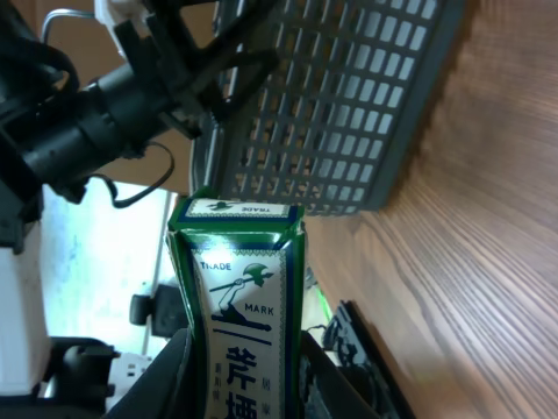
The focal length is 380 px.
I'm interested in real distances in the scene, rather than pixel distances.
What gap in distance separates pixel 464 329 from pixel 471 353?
0.079ft

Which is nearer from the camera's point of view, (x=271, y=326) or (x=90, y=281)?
(x=271, y=326)

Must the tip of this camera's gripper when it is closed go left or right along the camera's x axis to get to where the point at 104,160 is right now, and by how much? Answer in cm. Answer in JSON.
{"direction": "left", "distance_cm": 12.1}

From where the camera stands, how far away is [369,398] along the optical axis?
506 mm

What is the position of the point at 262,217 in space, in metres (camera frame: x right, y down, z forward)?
(-0.004, 0.001, 0.075)

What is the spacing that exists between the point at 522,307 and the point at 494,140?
0.564 ft

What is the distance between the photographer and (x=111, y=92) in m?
0.249

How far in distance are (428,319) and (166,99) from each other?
40.1cm

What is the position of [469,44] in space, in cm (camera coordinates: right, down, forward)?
(22.6, -19.7, 47.0)

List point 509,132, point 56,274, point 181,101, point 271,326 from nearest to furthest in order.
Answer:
point 271,326 → point 181,101 → point 509,132 → point 56,274

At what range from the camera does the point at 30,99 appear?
9.40 inches

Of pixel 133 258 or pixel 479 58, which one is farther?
pixel 133 258

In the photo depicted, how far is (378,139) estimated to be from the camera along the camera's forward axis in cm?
52.6

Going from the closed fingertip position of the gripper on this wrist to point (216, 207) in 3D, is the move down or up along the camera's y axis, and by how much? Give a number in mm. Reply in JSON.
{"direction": "up", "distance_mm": 35}

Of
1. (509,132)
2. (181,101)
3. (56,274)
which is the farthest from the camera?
(56,274)

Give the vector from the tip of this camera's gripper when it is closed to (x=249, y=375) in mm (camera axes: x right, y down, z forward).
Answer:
(2, 1, -14)

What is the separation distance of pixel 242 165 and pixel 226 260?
41.3 centimetres

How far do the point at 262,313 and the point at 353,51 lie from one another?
0.444m

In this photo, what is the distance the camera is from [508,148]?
0.402 meters

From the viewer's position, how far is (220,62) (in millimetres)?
231

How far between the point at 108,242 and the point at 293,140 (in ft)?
8.788

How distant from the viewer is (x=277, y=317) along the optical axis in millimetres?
77

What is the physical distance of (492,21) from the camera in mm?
441

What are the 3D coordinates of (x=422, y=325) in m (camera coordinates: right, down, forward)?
(0.175, 0.143, 0.481)

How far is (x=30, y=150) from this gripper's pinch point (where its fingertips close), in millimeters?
240

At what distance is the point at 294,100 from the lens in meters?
0.461

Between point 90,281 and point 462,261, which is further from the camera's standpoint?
point 90,281
